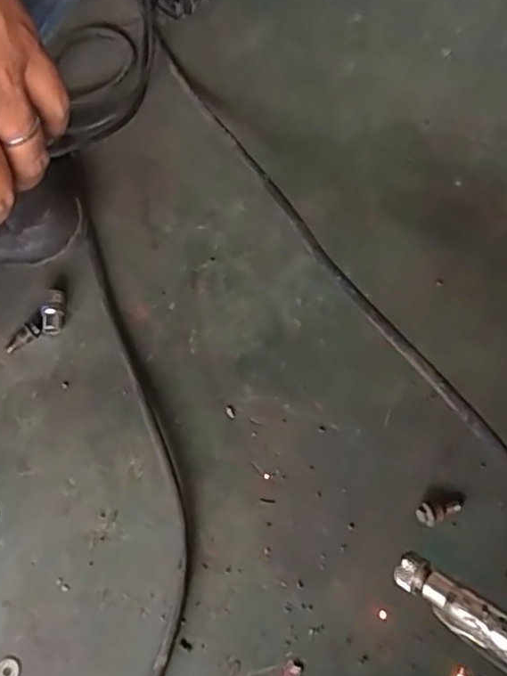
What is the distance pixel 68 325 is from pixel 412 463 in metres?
0.338

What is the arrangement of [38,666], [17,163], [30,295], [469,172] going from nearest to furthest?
1. [17,163]
2. [38,666]
3. [30,295]
4. [469,172]

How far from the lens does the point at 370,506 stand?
1.780ft

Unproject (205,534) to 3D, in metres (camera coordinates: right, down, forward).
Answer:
(-0.041, 0.163, 0.534)

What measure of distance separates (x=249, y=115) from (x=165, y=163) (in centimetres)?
10.9

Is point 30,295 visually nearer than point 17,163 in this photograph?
No

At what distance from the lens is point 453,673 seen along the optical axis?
0.497m

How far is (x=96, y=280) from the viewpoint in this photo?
1.983 feet

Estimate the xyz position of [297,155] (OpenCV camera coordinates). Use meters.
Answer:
(0.046, -0.194, 0.658)

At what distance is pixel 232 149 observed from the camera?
0.632 meters

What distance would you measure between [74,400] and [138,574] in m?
0.161

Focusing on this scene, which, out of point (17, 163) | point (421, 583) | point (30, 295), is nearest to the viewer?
point (17, 163)

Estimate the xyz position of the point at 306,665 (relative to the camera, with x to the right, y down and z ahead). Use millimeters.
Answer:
(40, 250, 502)

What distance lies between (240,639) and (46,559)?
0.171 m

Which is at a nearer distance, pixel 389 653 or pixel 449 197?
pixel 389 653

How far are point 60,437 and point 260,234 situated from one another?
27.1 centimetres

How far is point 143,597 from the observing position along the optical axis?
0.516m

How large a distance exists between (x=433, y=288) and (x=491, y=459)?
0.535 feet

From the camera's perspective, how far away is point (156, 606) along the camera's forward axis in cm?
51.2

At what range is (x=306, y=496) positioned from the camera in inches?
21.43

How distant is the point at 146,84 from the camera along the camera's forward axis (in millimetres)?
680

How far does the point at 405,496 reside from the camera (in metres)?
0.545

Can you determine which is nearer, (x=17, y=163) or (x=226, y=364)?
(x=17, y=163)
